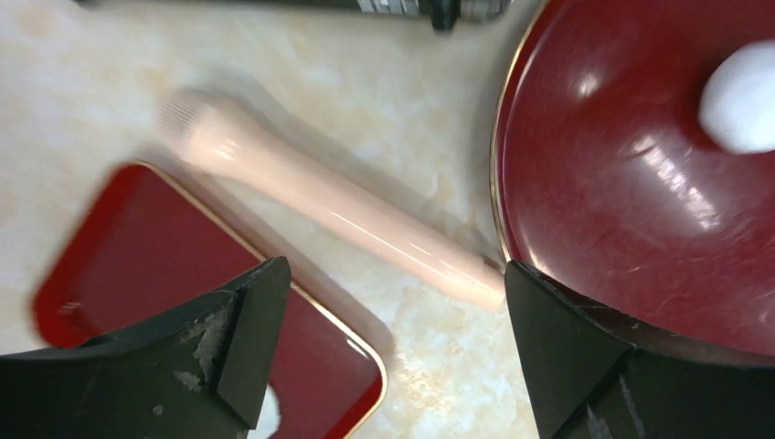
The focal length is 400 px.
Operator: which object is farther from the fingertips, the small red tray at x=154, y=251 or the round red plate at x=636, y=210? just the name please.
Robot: The small red tray
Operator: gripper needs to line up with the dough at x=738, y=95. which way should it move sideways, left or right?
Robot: Right
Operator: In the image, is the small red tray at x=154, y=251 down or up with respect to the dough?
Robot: Down
